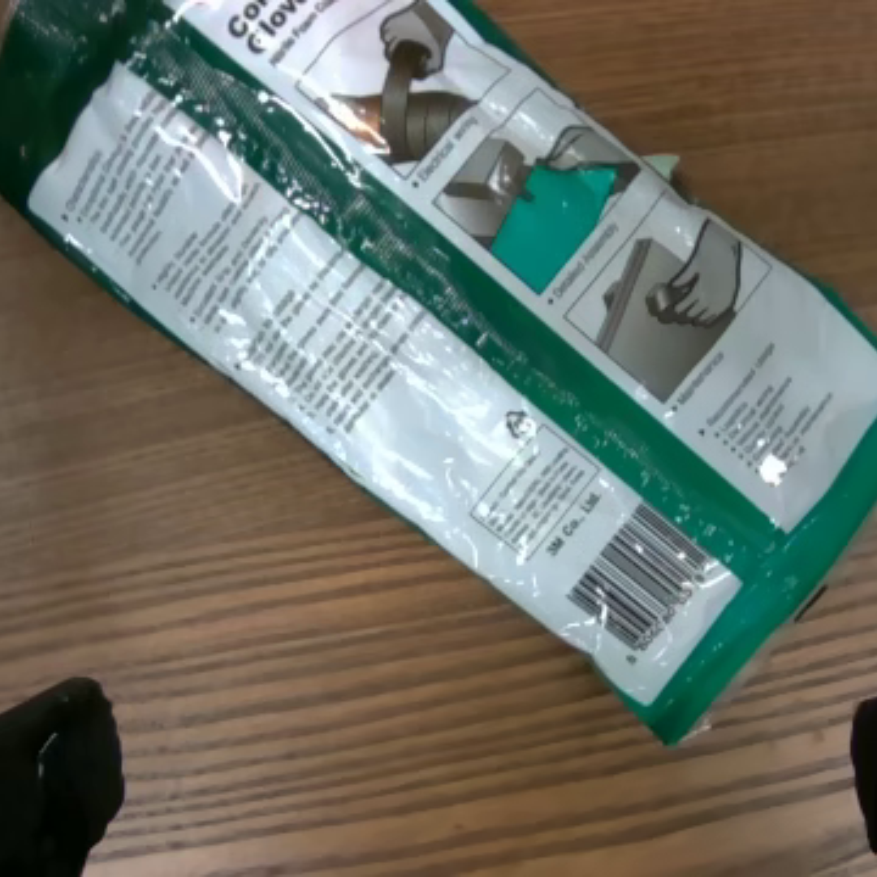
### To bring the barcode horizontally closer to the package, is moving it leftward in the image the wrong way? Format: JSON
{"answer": "no"}

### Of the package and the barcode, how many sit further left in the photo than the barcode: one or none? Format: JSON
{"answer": "one"}

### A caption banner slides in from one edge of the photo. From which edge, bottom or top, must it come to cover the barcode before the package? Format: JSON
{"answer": "bottom"}

